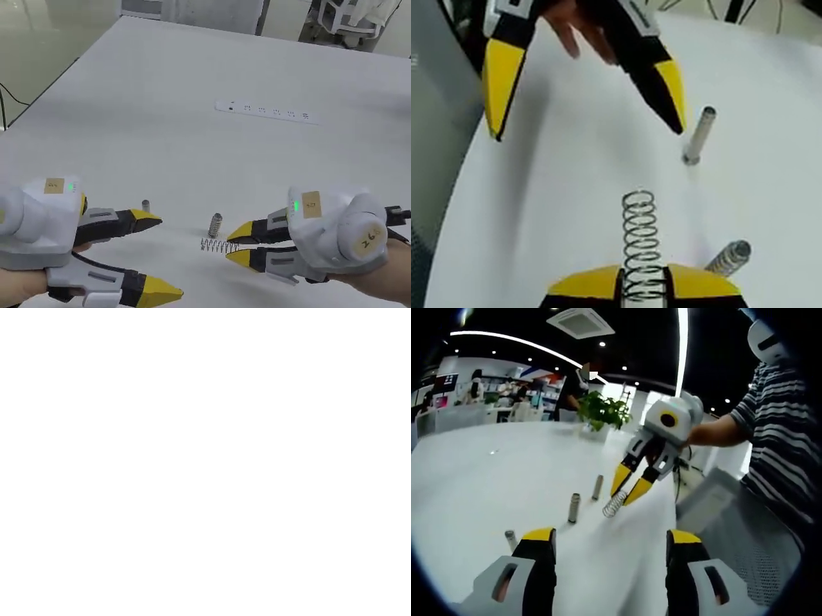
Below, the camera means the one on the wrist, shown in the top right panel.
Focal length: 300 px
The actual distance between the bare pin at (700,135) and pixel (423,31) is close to 26.3cm.
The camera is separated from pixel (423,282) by 18.8cm.
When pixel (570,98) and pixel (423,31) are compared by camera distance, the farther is pixel (570,98).
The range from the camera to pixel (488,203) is 21.6cm.
